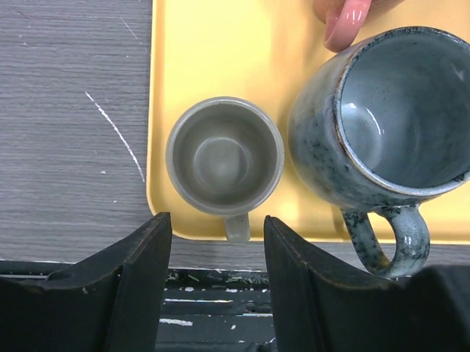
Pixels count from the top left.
do i go right to grab the yellow tray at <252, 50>? Answer: Yes.
Measure the sideways offset of the speckled grey cup at <379, 126> from the jaws. Answer in cm. Answer: 11.5 cm right.
The speckled grey cup at <379, 126>: how far in front of the fingers, along the direction the hand points in cm? Answer: 9.0 cm.
if the hand moves 20 cm straight ahead, does it still fall short of the yellow tray Answer: No.
